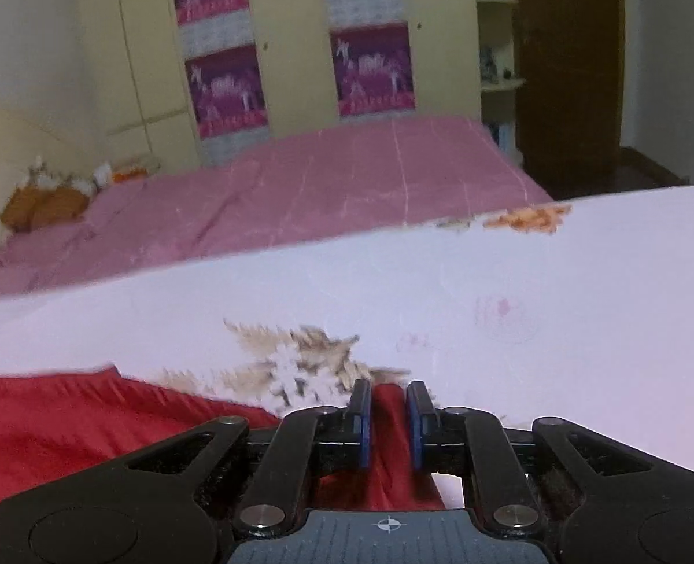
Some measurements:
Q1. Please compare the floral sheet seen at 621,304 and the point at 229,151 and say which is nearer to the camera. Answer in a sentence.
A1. The floral sheet seen at 621,304 and the point at 229,151 differ in depth, and the closer of them is the floral sheet seen at 621,304.

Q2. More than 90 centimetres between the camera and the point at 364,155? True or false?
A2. True.

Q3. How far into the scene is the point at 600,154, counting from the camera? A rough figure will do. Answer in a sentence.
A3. The photo places the point at 600,154 at a depth of 259 centimetres.

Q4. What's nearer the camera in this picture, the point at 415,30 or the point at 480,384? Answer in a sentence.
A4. Of the point at 415,30 and the point at 480,384, the camera is closer to the point at 480,384.

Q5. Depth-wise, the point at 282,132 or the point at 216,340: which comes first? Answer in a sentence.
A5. Of the point at 282,132 and the point at 216,340, the shallower in depth is the point at 216,340.

